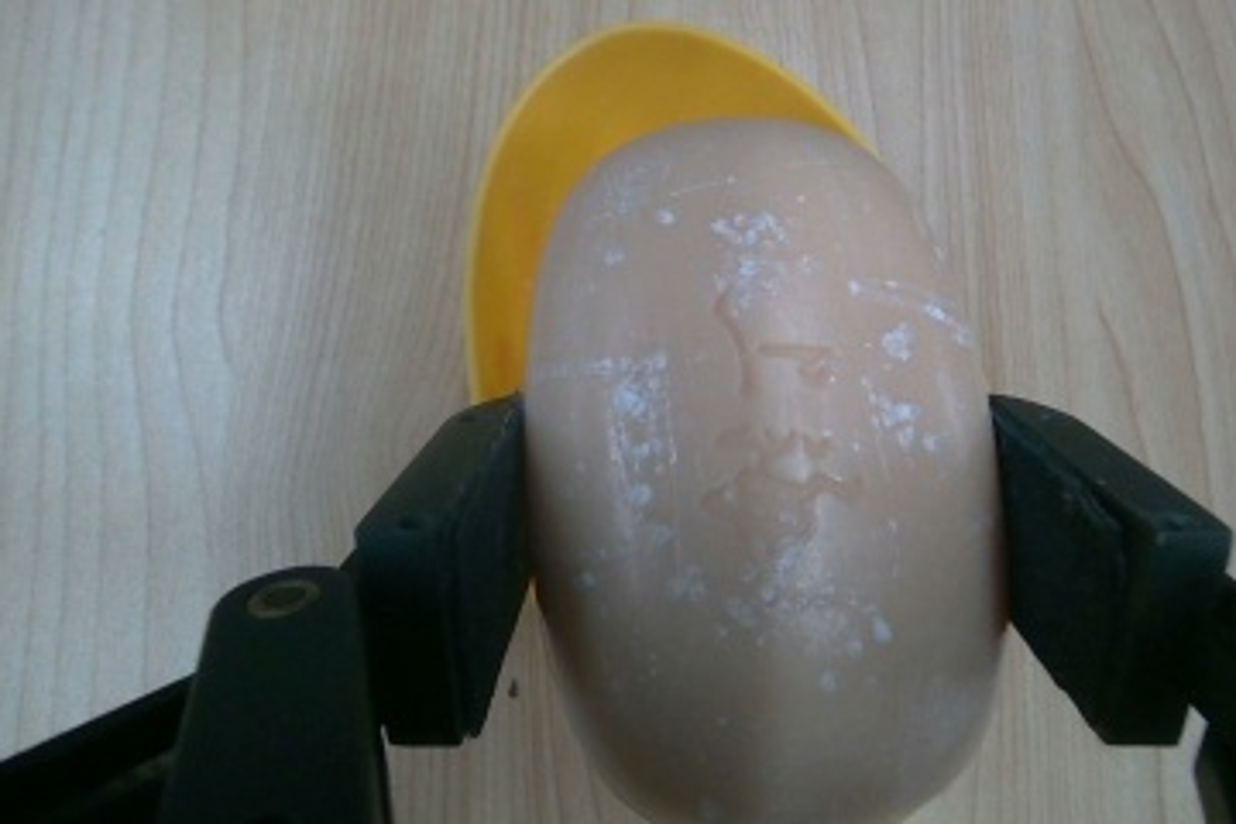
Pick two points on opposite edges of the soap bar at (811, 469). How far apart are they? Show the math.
Actual span ≈ 4.8 cm
Edge pixels: (529, 484), (995, 460)
Span in the image = √((995 - 529)² + (484 - 460)²) = 467 px
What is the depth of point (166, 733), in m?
0.062
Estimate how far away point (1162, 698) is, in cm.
6.8
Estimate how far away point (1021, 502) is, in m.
0.080
